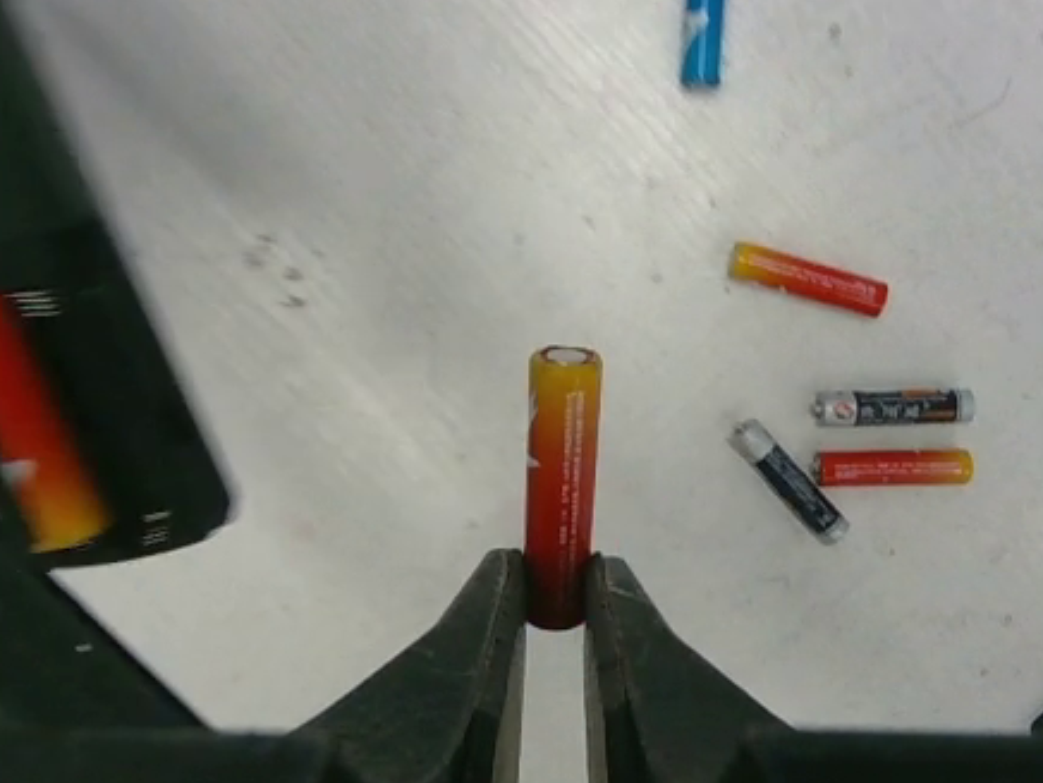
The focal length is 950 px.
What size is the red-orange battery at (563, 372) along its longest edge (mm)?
43 mm
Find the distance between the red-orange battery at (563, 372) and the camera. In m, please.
0.129 m
